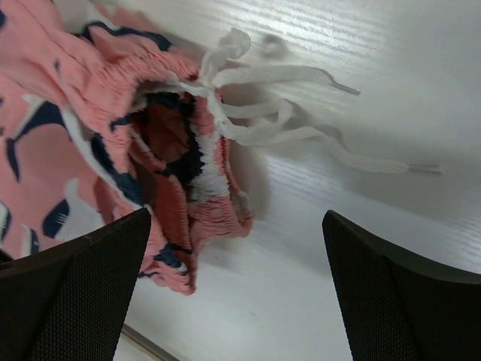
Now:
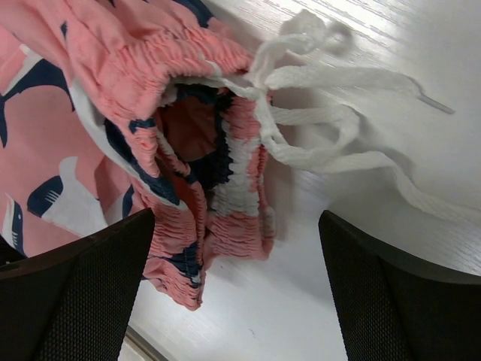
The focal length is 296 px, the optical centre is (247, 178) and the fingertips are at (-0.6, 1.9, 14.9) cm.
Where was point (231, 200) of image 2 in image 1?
[207, 187]
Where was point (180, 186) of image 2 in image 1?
[161, 182]
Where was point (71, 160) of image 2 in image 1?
[73, 182]
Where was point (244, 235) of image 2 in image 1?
[222, 214]
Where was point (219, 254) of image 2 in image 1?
[206, 237]
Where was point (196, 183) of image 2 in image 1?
[172, 176]
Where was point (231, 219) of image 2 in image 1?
[209, 204]
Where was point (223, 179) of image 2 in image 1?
[198, 172]
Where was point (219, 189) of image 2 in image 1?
[196, 181]
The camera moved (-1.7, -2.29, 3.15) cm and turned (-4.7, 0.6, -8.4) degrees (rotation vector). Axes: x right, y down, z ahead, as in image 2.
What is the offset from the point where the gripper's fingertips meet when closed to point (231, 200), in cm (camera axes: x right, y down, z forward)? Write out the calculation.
Match in image 1: (207, 187)
Lens distortion: small
Without the rotation = (207, 187) rotated by (4.7, -0.6, 8.4) degrees = (205, 157)
Parallax in y = 157 − 200 = -43 px
Pixels from centre = 157 − 178 = -21 px
Depth = (focal length × move down − pixels from centre × move ahead) ÷ parallax = (296 × (-2.29) − (-21) × 3.15) ÷ (-43) = (-677.84 − (-66.15)) ÷ (-43) = -611.69 ÷ (-43) = 14.2 cm
Right of the camera = (x − centre x) × depth ÷ focal length = (231 − 247) × 14.2 ÷ 296 = -0.8 cm
Down from the camera = (y − centre y) × depth ÷ focal length = (200 − 178) × 14.2 ÷ 296 = 1.1 cm
Offset = (right, down, depth) − fingertips = (-0.8, 1.1, 14.2) − (-0.6, 1.9, 14.9) = (-0.2, -0.8, -0.7) cm
Would closing now pinch that exact spot? maybe
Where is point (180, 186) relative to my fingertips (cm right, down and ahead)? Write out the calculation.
Match in image 1: (161, 182)
Lens distortion: small
Without the rotation = (161, 182) rotated by (4.7, -0.6, 8.4) degrees = (159, 145)
Parallax in y = 145 − 186 = -41 px
Pixels from centre = 145 − 178 = -33 px
Depth = (focal length × move down − pixels from centre × move ahead) ÷ parallax = (296 × (-2.29) − (-33) × 3.15) ÷ (-41) = (-677.84 − (-103.95)) ÷ (-41) = -573.89 ÷ (-41) = 14.0 cm
Right of the camera = (x − centre x) × depth ÷ focal length = (180 − 247) × 14.0 ÷ 296 = -3.2 cm
Down from the camera = (y − centre y) × depth ÷ focal length = (186 − 178) × 14.0 ÷ 296 = 0.4 cm
Offset = (right, down, depth) − fingertips = (-3.2, 0.4, 14.0) − (-0.6, 1.9, 14.9) = (-2.6, -1.5, -0.9) cm
Would closing now pinch that exact spot? maybe
